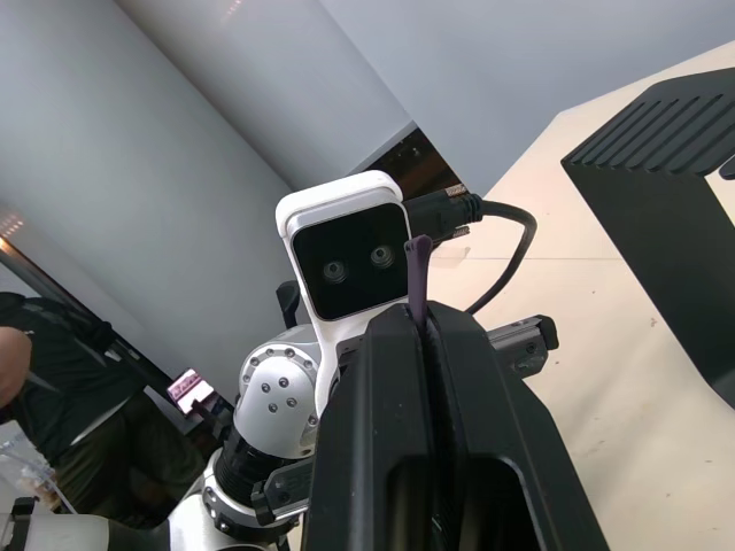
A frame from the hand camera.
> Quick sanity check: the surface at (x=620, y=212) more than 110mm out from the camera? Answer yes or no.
yes
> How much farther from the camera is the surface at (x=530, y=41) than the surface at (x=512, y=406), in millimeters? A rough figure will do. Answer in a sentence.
Compared with the surface at (x=512, y=406), the surface at (x=530, y=41) is farther from the lens by 797mm.
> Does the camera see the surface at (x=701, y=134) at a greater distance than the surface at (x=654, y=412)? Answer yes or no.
no
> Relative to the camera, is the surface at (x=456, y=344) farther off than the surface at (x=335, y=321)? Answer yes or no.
no
